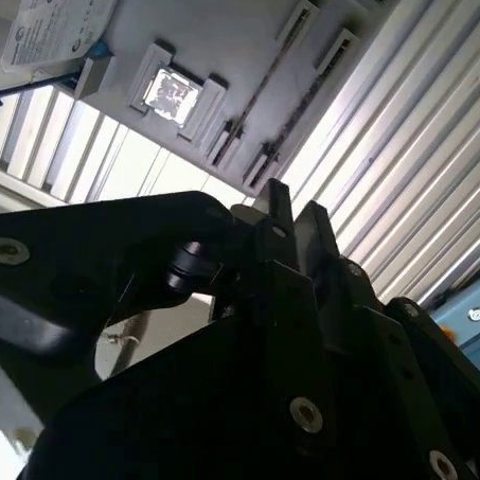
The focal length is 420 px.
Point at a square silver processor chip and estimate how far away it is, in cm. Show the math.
Pixel: (172, 93)
Opposite edges: (151, 84), (192, 107)
Span in the image = √((192 − 151)² + (107 − 84)²) = 47 px
Physical span ≈ 3.6 cm
Depth = focal length × physical span / span in the image = 420 × 3.6 / 47 = 32.2 cm
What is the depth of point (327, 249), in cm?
13.1
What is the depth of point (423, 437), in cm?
6.7
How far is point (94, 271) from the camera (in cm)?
7.6
